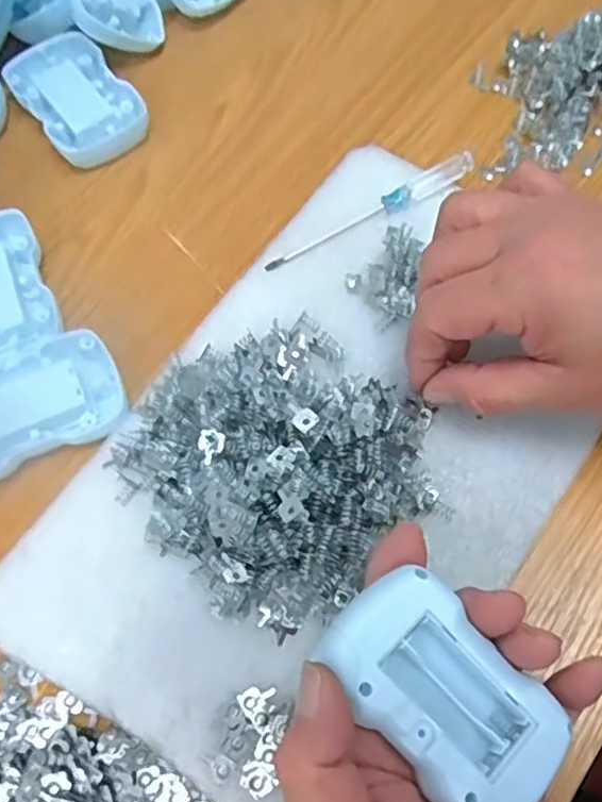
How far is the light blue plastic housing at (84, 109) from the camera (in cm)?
38.2
